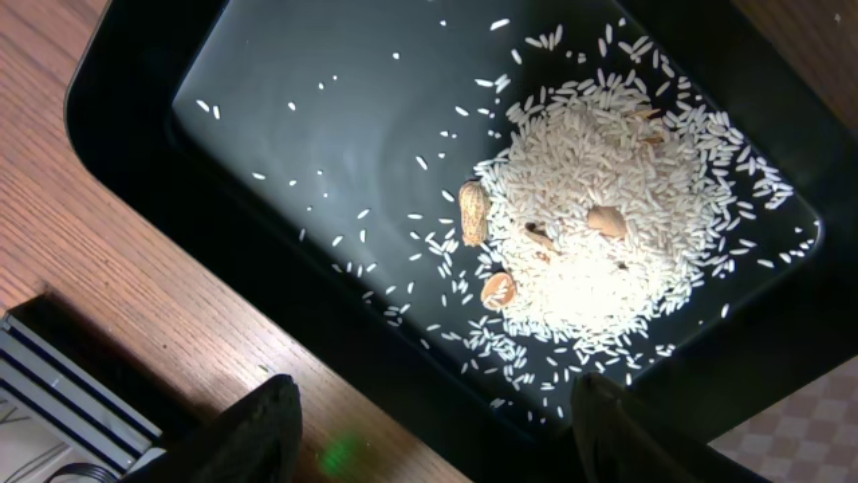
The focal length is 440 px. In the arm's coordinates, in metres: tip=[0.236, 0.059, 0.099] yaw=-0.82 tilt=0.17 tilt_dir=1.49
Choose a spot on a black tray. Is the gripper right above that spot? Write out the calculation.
Black tray: at (221, 219)
Spot straight below the gripper: (458, 241)
Gap right in the picture ≈ -0.106 m
Gap up in the picture ≈ 0.008 m
Picture right, in the arm's axes = (cos(yaw), sin(yaw)) = (cos(-0.82), sin(-0.82)) = (0.682, -0.731)
Picture up, in the arm's axes = (-sin(yaw), cos(yaw)) = (0.731, 0.682)
Move = gap right * picture right + gap up * picture up = -0.106 * (0.682, -0.731) + 0.008 * (0.731, 0.682) = (-0.066, 0.083) m
Goal = tip + move = (0.236, 0.059) + (-0.066, 0.083) = (0.170, 0.142) m
Distance to move = sqrt((-0.066)^2 + 0.083^2) = 0.106 m
Lined up (within 0.02 m)? 0.106 >= 0.02, so no
